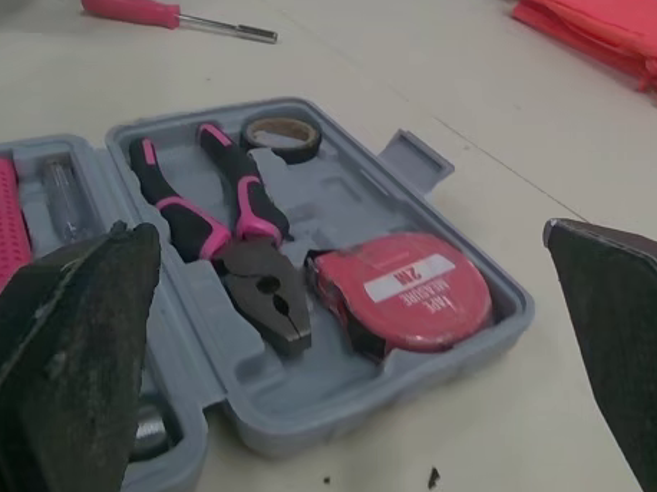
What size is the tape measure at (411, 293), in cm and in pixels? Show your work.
Real size ≈ 6.5 cm
Edges: (333, 312), (483, 277)
Size in pixels = √((483 − 333)² + (312 − 277)²) = 154 px
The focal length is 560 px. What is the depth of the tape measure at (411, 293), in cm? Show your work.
Distance = focal length × real size / size in pixels = 560 × 6.5 / 154 = 23.6 cm
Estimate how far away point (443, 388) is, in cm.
22.1
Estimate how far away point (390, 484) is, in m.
0.189
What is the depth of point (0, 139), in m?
0.337
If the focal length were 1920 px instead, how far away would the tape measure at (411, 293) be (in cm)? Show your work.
Distance = focal length × real size / size in pixels = 1920 × 6.5 / 154 = 81.0 cm
